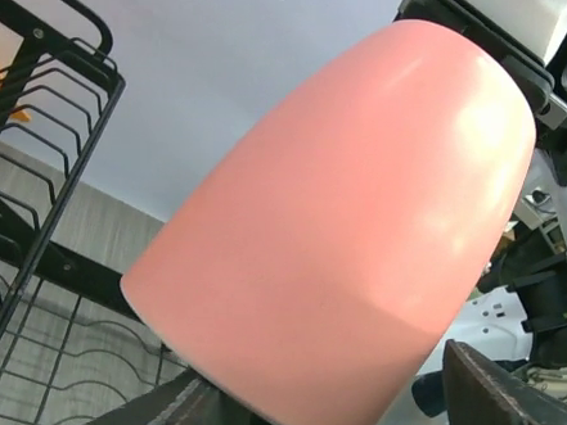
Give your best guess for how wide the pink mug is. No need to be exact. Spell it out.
seven centimetres
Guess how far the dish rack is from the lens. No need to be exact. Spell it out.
forty-three centimetres
